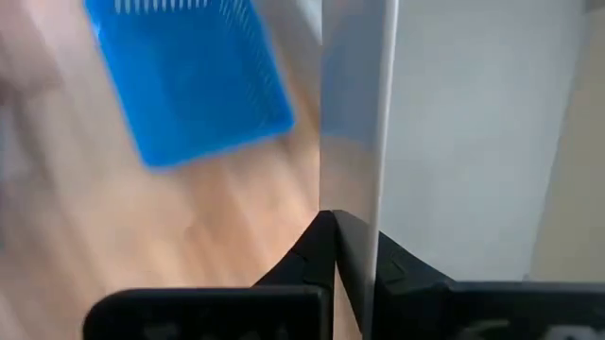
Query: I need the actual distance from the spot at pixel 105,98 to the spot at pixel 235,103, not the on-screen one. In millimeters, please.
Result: Roughly 106 mm in a straight line.
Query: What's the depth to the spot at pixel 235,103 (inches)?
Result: 11 in from the camera.
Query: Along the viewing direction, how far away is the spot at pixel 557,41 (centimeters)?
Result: Roughly 16 cm from the viewpoint.
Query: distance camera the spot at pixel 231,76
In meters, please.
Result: Maybe 0.29 m.
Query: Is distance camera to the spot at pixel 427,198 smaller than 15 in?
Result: Yes.
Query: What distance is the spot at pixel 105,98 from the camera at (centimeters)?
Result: That's 25 cm.
